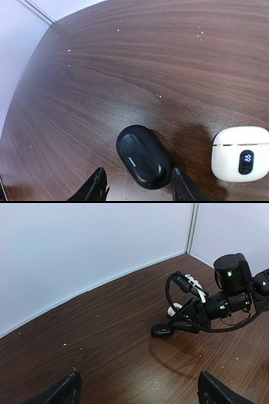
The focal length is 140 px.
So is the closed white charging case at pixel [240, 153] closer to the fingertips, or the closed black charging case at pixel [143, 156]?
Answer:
the closed black charging case
